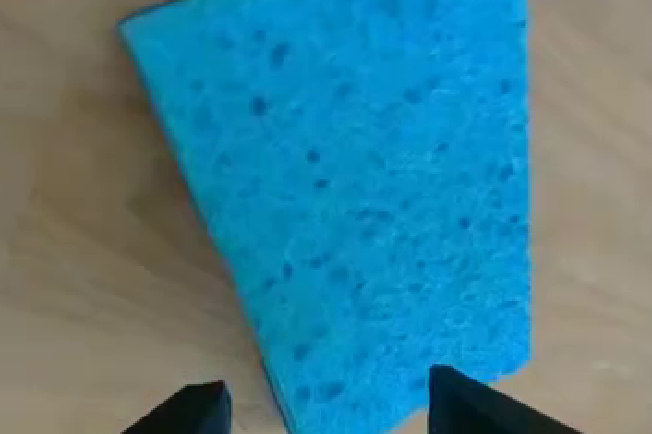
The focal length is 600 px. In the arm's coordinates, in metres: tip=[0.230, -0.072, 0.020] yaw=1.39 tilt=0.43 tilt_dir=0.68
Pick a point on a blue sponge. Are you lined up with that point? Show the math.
Blue sponge: pixel (333, 67)
Going straight down, the gripper lands at: (302, 354)
Gap right in the picture ≈ 0.005 m
Gap up in the picture ≈ 0.054 m
Picture right, in the arm's axes = (cos(yaw), sin(yaw)) = (cos(1.39), sin(1.39)) = (0.180, 0.984)
Picture up, in the arm's axes = (-sin(yaw), cos(yaw)) = (-0.984, 0.180)
Move = gap right × picture right + gap up × picture up = 0.005 × (0.180, 0.984) + 0.054 × (-0.984, 0.180) = (-0.052, 0.015) m
Target = tip + move = (0.230, -0.072) + (-0.052, 0.015) = (0.178, -0.057) m
Distance to move = √((-0.052)² + 0.015²) = 0.054 m
Lined up (within 0.02 m)? 0.054 ≥ 0.02, so no
